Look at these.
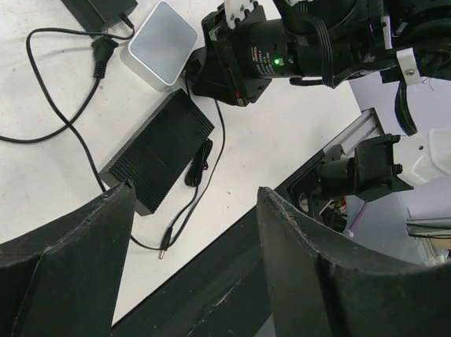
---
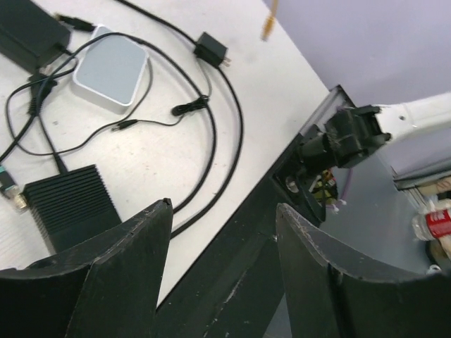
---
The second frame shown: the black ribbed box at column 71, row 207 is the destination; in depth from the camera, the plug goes closer
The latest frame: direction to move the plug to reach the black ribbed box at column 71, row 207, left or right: left
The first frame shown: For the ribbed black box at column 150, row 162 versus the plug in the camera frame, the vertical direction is down.
